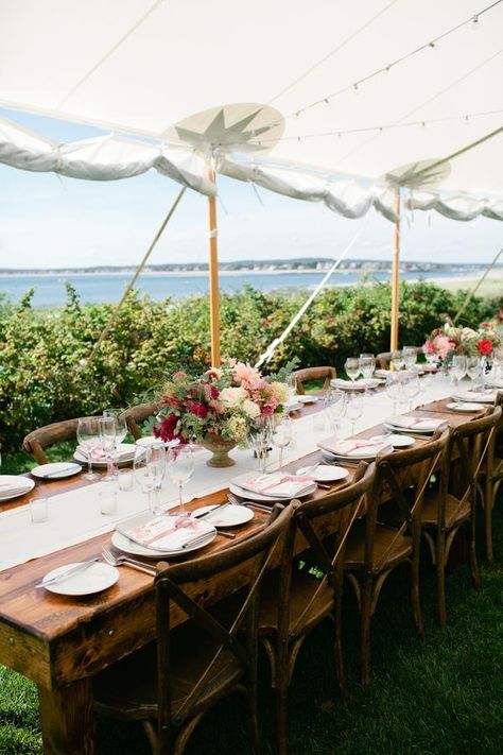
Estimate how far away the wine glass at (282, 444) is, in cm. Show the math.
Endpoints: (285, 415), (280, 468)
Actual size ~ 22.1 cm
Size in the image = sqrt((285 - 280)**2 + (468 - 415)**2) = 53 px
Focal length ~ 650 px
Depth = focal length * actual size / size in the image = 650 * 22.1 / 53 = 271.0 cm
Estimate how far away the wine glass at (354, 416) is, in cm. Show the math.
Endpoints: (354, 392), (352, 435)
Actual size ~ 20.8 cm
Size in the image = sqrt((354 - 352)**2 + (435 - 392)**2) = 43 px
Depth = focal length * actual size / size in the image = 650 * 20.8 / 43 = 314.4 cm
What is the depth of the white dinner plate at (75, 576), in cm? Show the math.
Endpoints: (40, 585), (119, 577)
Actual size ~ 20.8 cm
Size in the image = sqrt((119 - 40)**2 + (585 - 577)**2) = 79 px
Depth = focal length * actual size / size in the image = 650 * 20.8 / 79 = 171.1 cm
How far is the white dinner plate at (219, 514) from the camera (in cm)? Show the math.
Endpoints: (191, 517), (251, 510)
Actual size ~ 20.2 cm
Size in the image = sqrt((251 - 191)**2 + (517 - 510)**2) = 60 px
Depth = focal length * actual size / size in the image = 650 * 20.2 / 60 = 218.8 cm
